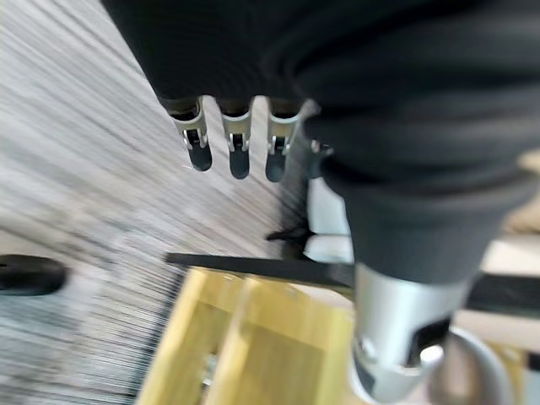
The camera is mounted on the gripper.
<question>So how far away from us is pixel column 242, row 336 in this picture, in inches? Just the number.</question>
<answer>13.3</answer>
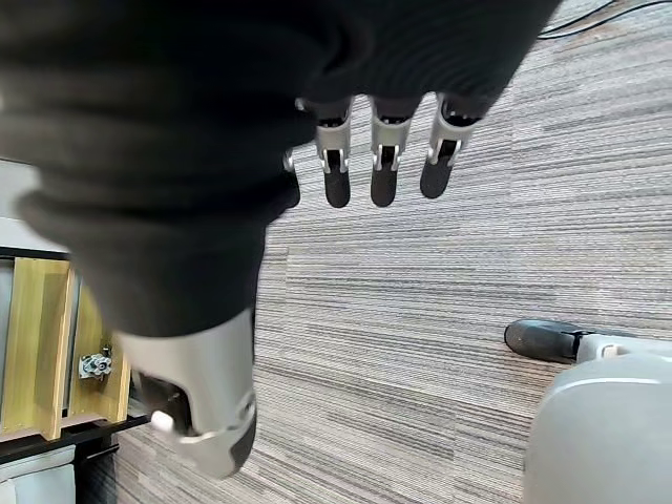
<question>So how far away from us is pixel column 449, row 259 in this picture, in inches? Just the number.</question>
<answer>23.8</answer>
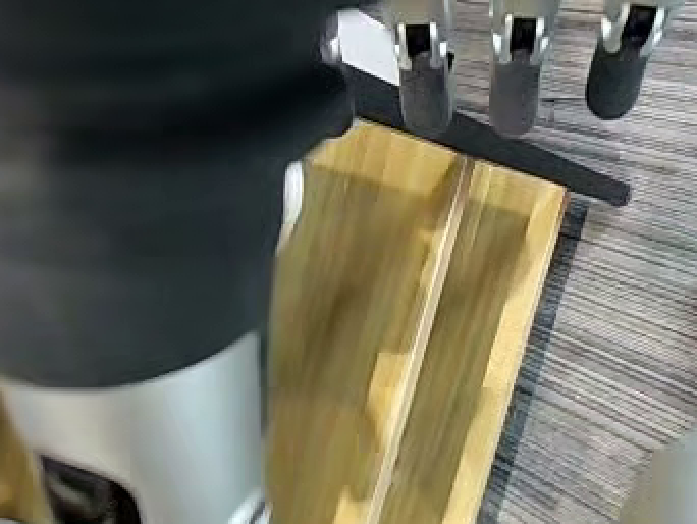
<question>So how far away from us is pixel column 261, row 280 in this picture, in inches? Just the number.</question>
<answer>2.6</answer>
